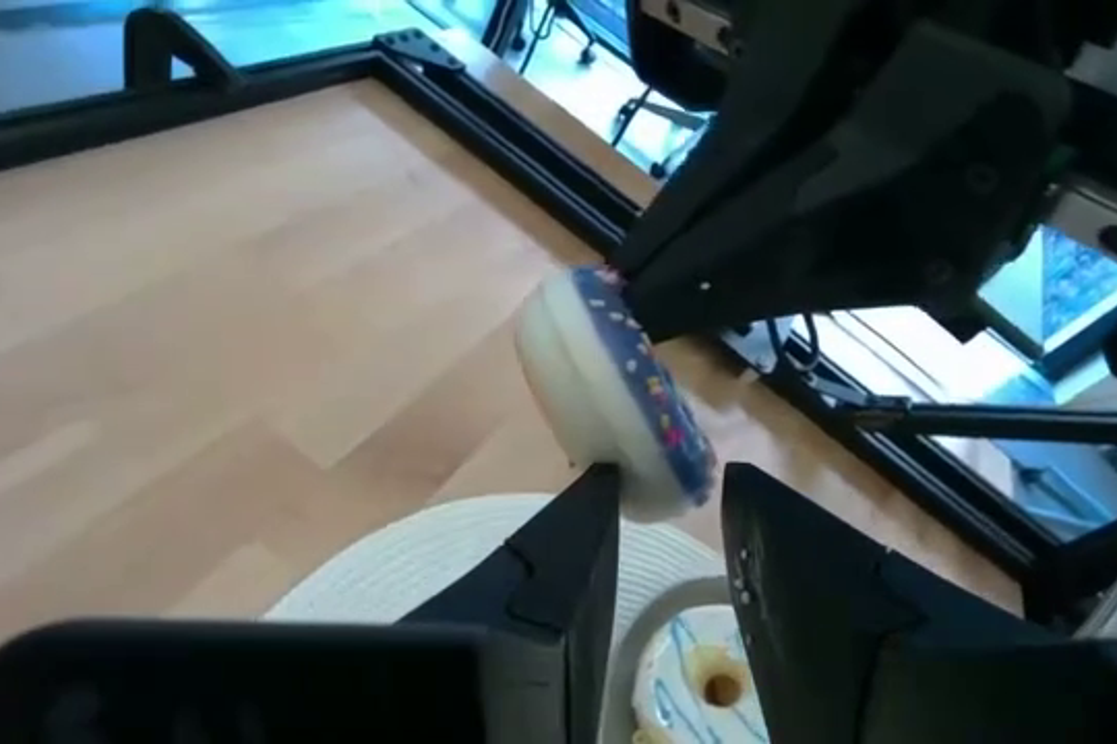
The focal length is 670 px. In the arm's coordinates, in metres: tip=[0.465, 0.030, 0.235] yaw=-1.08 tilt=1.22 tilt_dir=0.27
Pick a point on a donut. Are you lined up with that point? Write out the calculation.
Donut: pixel (617, 393)
Going straight down, the gripper lands at: (653, 494)
Offset right in the picture ≈ -0.011 m
Offset up in the picture ≈ 0.011 m
Picture right, in the arm's axes = (cos(yaw), sin(yaw)) = (cos(-1.08), sin(-1.08)) = (0.471, -0.882)
Picture up, in the arm's axes = (-sin(yaw), cos(yaw)) = (0.882, 0.471)
Move = offset right × picture right + offset up × picture up = -0.011 × (0.471, -0.882) + 0.011 × (0.882, 0.471) = (0.005, 0.015) m
Goal = tip + move = (0.465, 0.030) + (0.005, 0.015) = (0.470, 0.045) m
Length of the move = √(0.005² + 0.015²) = 0.016 m
Lined up (within 0.02 m)? 0.016 < 0.02, so yes
